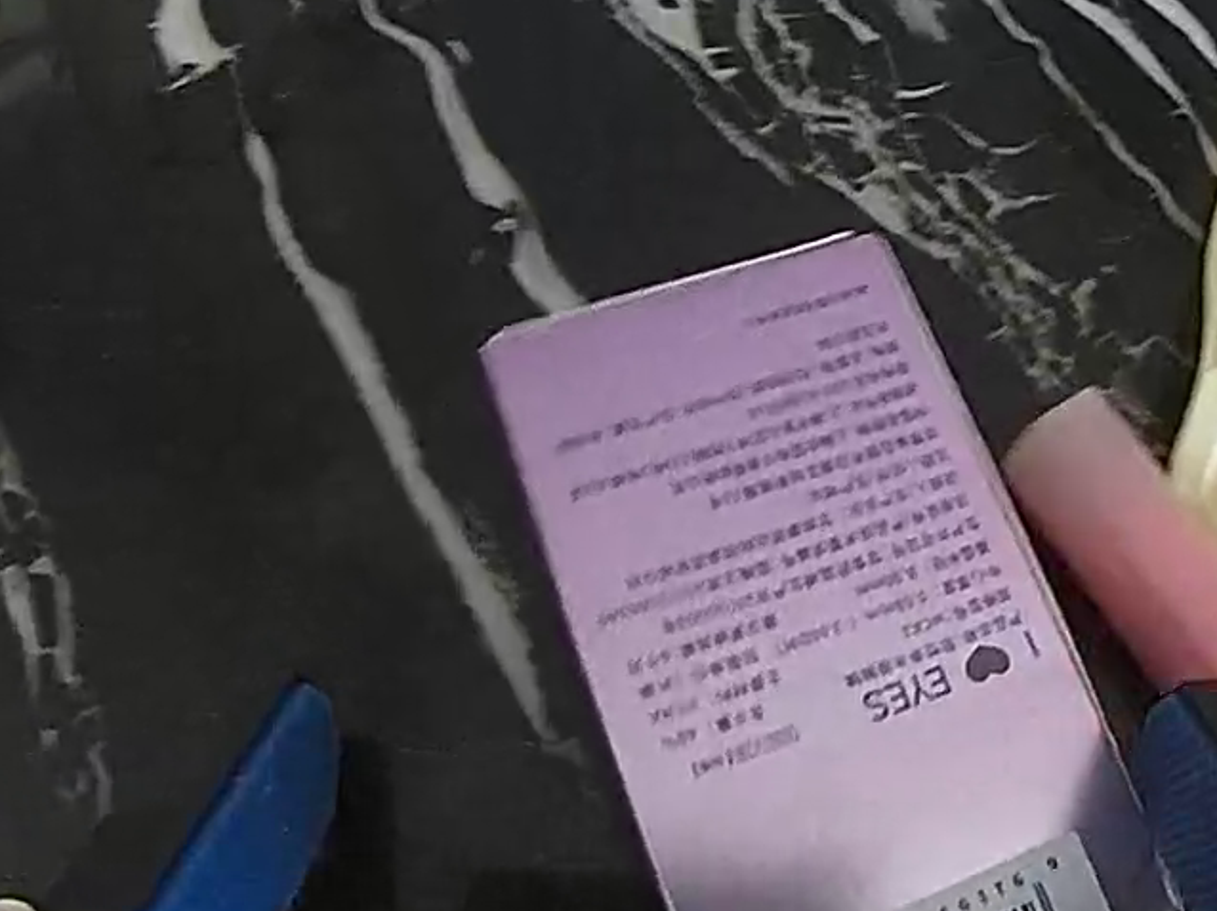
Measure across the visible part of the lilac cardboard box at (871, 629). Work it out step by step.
Real size ≈ 5.0 cm
Edges: (607, 733), (1035, 565)
Size in the image = √((1035 − 607)² + (733 − 565)²) = 460 px
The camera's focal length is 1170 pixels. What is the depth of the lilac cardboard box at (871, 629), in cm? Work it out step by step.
Depth = focal length × real size / size in the image = 1170 × 5.0 / 460 = 12.7 cm
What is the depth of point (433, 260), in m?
0.16
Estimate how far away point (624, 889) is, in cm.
12.0
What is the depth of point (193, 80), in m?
0.17
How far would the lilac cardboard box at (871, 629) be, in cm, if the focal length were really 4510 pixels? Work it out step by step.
Depth = focal length × real size / size in the image = 4510 × 5.0 / 460 = 49.0 cm
